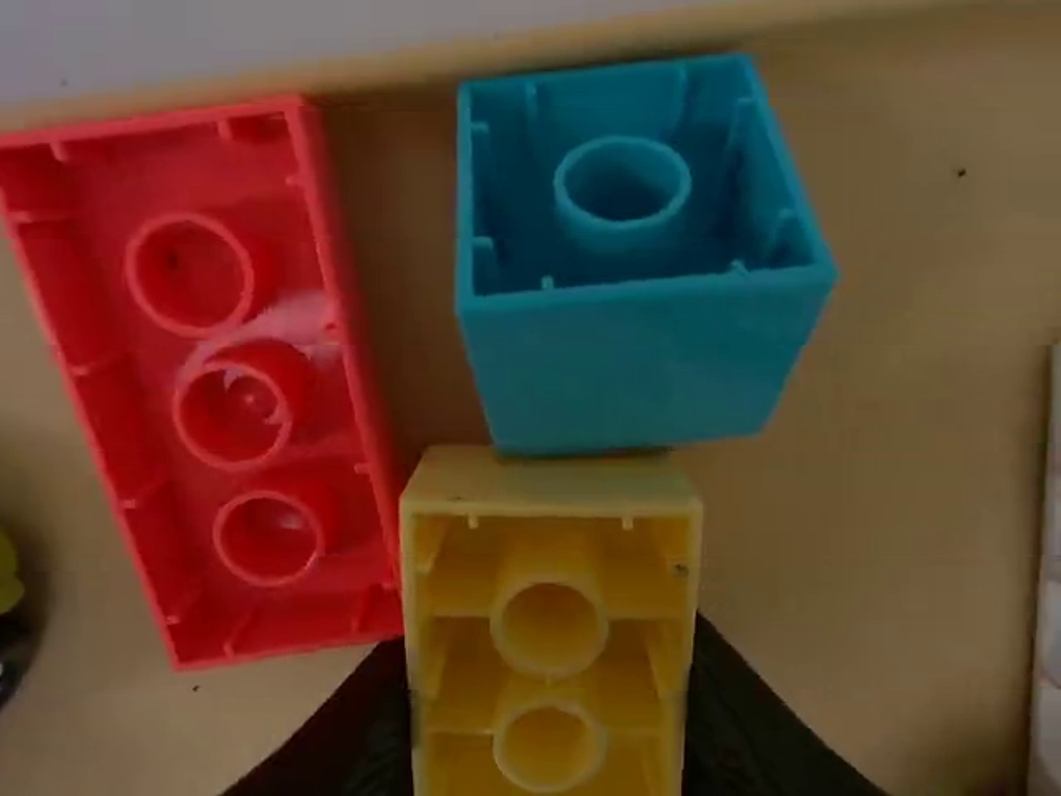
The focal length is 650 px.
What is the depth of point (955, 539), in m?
0.095
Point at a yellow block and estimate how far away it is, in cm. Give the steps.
Location: (551, 485)
Endpoints: (405, 621), (695, 621)
Size in pixels = 695 - 405 = 290 px
True size ≈ 3.1 cm
Distance = focal length · true size / size in pixels = 650 · 3.1 / 290 = 6.9 cm
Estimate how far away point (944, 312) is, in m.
0.087
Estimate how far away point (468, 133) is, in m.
0.067
